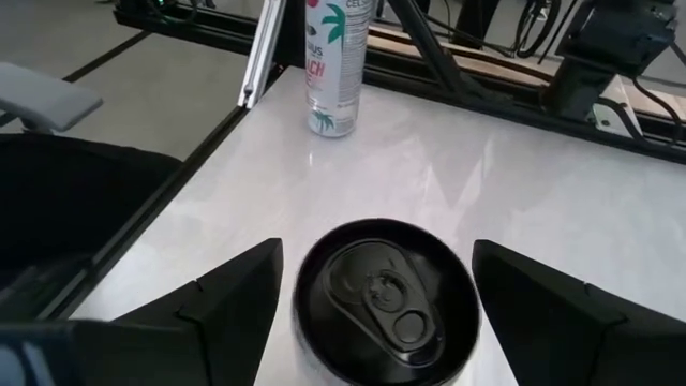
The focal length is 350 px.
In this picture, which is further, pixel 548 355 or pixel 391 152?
pixel 391 152

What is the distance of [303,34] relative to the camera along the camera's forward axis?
464 mm

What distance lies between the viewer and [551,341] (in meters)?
0.071

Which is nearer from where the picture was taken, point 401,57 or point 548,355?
point 548,355

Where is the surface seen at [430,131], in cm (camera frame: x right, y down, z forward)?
(10.2, -7.7, 42.4)

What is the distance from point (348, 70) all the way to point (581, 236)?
0.279 meters

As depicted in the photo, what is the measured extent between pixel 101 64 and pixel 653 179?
2.324 m

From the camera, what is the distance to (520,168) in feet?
1.296

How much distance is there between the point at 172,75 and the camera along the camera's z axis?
6.067 feet

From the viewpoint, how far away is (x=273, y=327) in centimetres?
25.3

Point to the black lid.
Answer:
[386, 300]

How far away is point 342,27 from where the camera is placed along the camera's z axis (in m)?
0.294

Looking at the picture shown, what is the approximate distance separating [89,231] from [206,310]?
20.16 inches

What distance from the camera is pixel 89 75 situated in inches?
70.61

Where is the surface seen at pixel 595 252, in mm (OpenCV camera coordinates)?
(236, 55, 327)

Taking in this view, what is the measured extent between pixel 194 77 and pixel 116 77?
1.290ft

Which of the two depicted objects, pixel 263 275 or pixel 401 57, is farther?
pixel 401 57

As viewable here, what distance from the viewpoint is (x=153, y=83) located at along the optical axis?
179.1 cm
